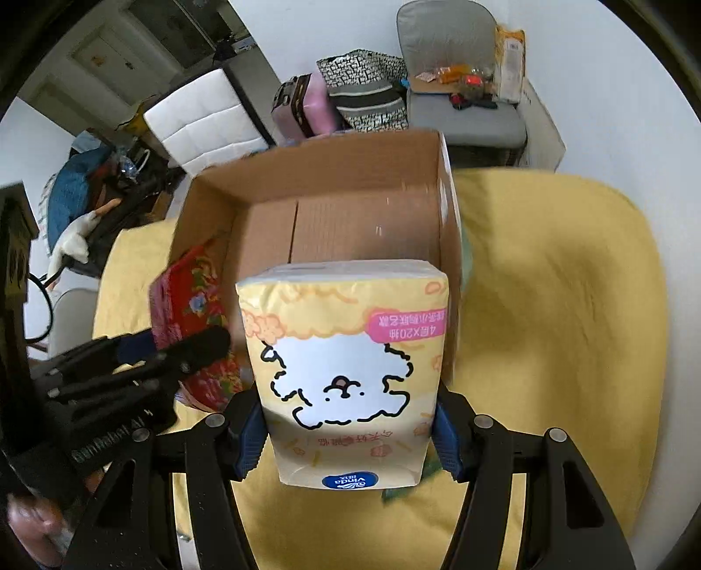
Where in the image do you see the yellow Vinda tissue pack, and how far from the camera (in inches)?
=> (345, 372), 3.2 inches
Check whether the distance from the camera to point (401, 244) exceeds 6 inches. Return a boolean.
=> True
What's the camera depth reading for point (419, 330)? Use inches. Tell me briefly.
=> About 3.1 inches from the camera.
